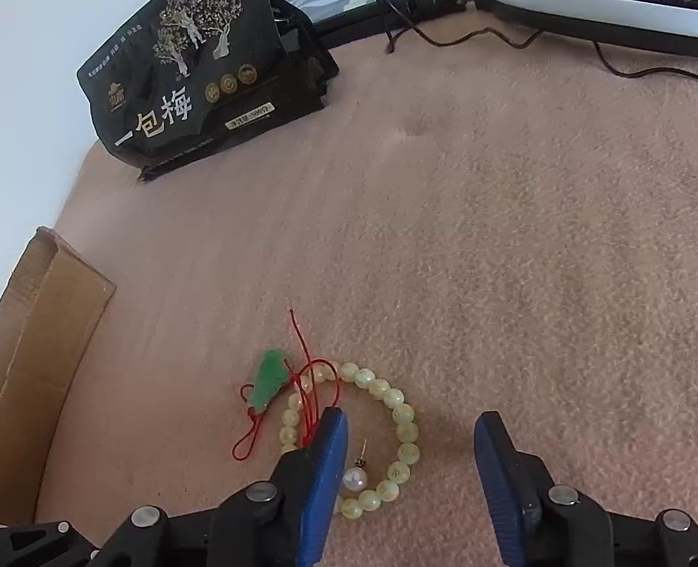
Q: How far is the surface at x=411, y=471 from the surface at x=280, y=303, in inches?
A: Straight line: 4.1 inches.
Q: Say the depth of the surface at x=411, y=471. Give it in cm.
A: Close to 12.6 centimetres.
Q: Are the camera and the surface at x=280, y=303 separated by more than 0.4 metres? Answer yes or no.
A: No.
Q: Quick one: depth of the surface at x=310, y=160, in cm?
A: That's 25.1 centimetres.
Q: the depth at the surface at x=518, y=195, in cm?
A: 16.7 centimetres, roughly.
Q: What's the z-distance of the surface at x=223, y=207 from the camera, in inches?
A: Estimated at 10.6 inches.
